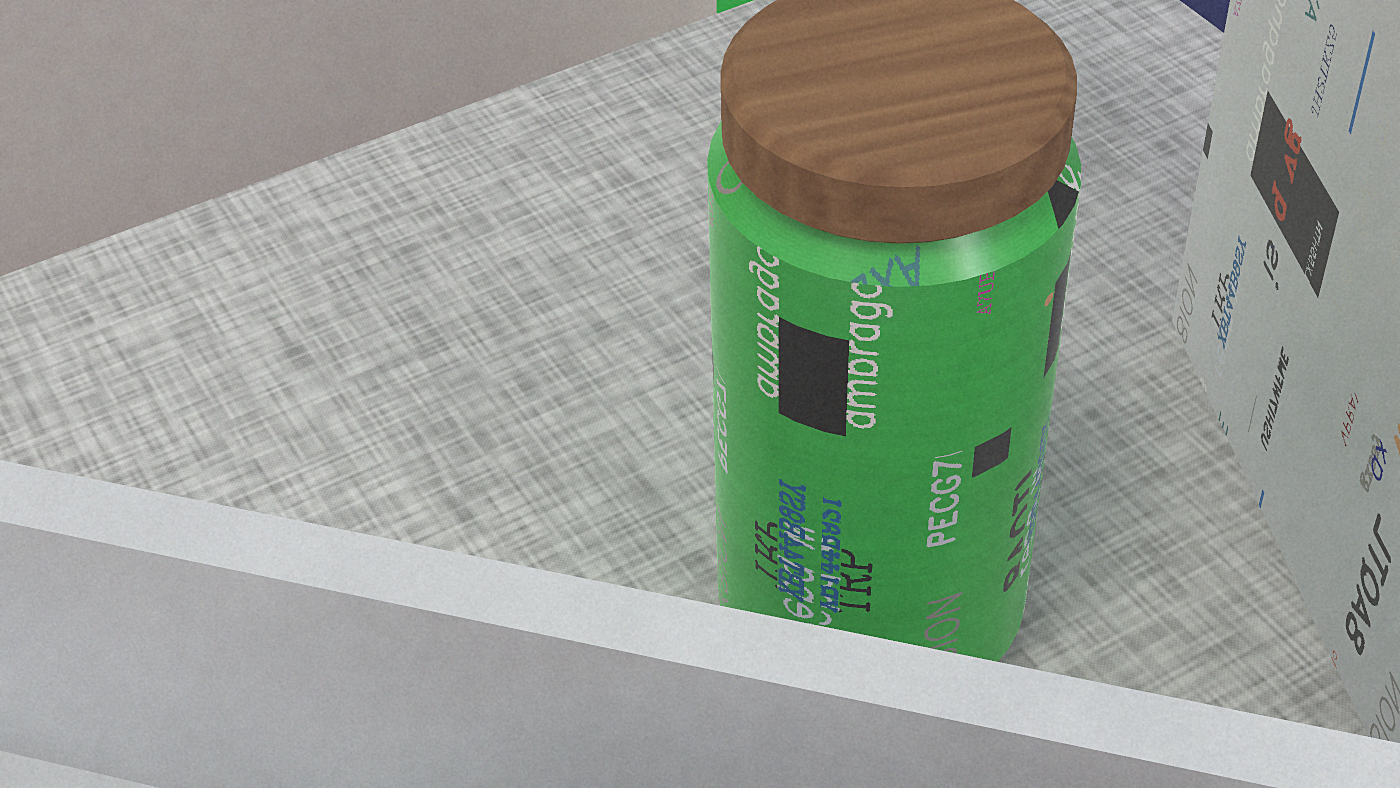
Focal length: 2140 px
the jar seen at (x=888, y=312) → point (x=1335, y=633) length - 139 mm
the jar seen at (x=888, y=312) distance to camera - 339 mm
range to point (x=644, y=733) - 350 mm
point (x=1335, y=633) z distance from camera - 421 mm
